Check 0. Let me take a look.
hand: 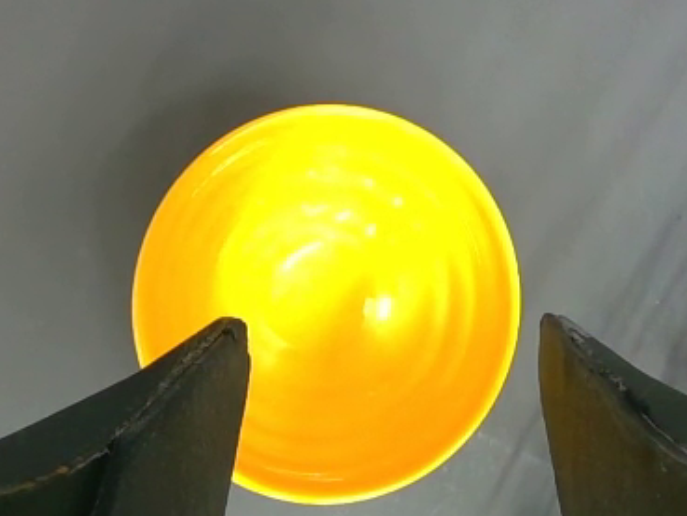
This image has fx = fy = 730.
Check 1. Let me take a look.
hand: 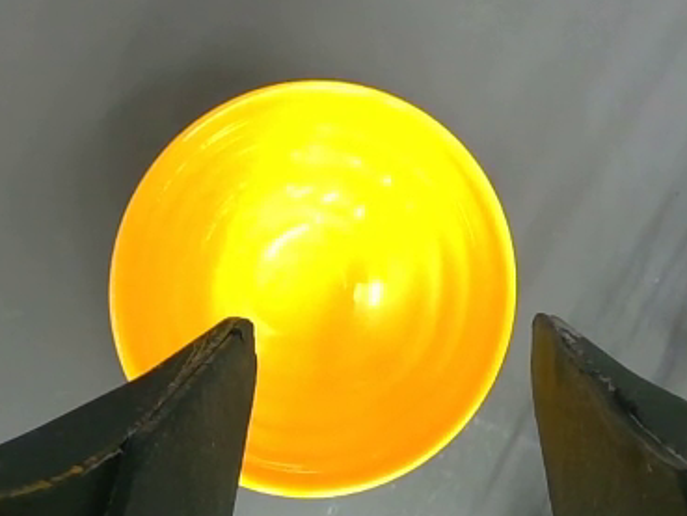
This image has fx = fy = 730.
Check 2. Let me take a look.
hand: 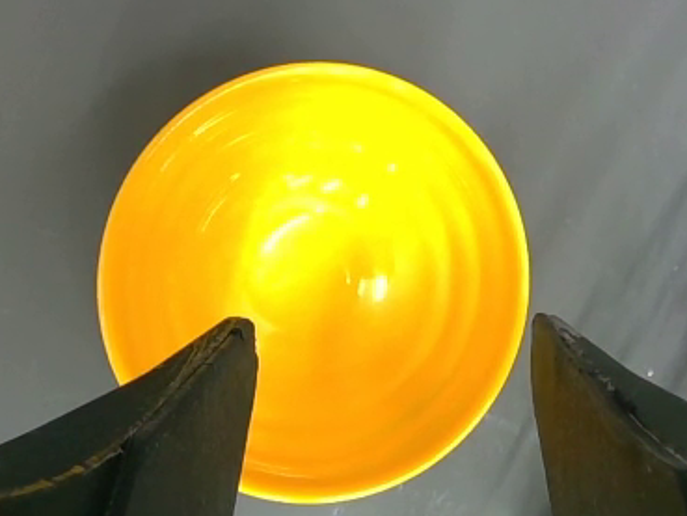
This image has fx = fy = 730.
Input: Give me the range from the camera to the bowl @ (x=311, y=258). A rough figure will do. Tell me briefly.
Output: That's 9 inches.
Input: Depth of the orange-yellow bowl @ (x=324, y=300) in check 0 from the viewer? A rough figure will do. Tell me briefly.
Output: Roughly 10 inches from the viewpoint.
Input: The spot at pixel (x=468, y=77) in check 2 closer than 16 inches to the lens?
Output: Yes
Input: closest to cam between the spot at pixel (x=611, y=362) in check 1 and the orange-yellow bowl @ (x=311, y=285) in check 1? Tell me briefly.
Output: Pretty sure it's the spot at pixel (x=611, y=362) in check 1.
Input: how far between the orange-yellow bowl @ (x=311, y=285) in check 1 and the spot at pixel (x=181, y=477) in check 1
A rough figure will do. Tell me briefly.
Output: Straight line: 6 inches.
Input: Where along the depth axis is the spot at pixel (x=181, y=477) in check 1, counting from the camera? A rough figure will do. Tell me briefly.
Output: The spot at pixel (x=181, y=477) in check 1 sits about 4 inches away.
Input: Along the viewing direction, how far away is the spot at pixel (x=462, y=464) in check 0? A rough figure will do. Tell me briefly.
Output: 11 inches, roughly.
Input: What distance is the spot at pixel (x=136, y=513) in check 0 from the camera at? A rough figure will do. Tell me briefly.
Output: 4 inches.
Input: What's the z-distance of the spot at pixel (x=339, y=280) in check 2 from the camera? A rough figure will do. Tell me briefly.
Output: About 10 inches from the camera.
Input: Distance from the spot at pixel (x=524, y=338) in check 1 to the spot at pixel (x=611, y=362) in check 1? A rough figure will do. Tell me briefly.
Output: approx 7 inches
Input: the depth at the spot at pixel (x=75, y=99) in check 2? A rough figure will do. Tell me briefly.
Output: About 9 inches from the camera.
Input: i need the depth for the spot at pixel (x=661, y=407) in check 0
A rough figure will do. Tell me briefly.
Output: 4 inches or so.
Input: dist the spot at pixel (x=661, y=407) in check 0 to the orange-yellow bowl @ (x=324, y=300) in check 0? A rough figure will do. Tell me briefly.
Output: Just about 7 inches.
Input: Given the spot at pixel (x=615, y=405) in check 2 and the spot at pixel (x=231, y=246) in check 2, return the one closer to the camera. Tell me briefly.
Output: Pretty sure it's the spot at pixel (x=615, y=405) in check 2.
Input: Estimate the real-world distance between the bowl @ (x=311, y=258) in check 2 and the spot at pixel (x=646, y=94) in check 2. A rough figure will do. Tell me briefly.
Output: About 6 inches apart.
